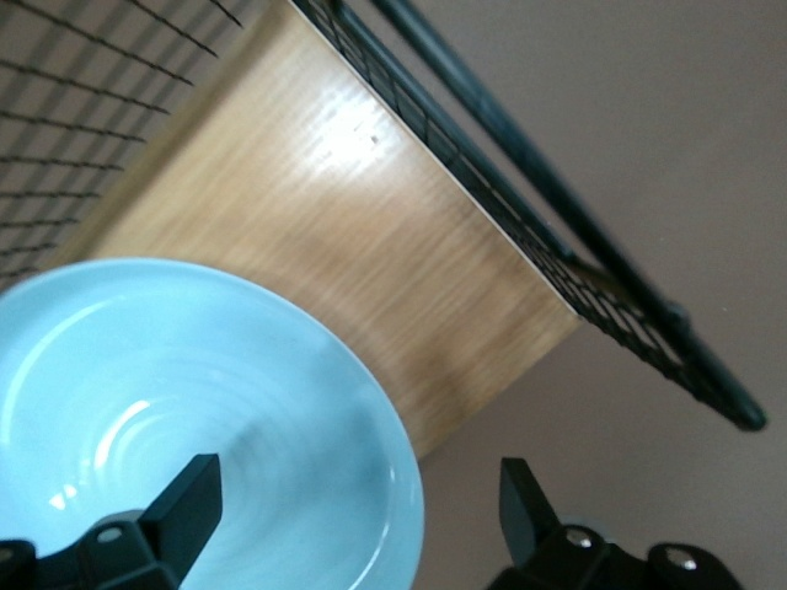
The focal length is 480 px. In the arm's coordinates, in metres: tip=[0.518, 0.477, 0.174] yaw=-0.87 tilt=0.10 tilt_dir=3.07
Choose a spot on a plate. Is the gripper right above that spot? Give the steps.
Plate: pixel (140, 363)
Spot straight below the gripper: (368, 455)
Gap right in the picture ≈ -0.084 m
Gap up in the picture ≈ 0.033 m
Picture right, in the arm's axes = (cos(yaw), sin(yaw)) = (cos(-0.87), sin(-0.87)) = (0.645, -0.764)
Picture up, in the arm's axes = (-sin(yaw), cos(yaw)) = (0.764, 0.645)
Move = gap right * picture right + gap up * picture up = -0.084 * (0.645, -0.764) + 0.033 * (0.764, 0.645) = (-0.029, 0.085) m
Goal = tip + move = (0.518, 0.477) + (-0.029, 0.085) = (0.489, 0.562) m
Distance to move = sqrt((-0.029)^2 + 0.085^2) = 0.090 m
Lined up (within 0.02 m)? 0.090 >= 0.02, so no
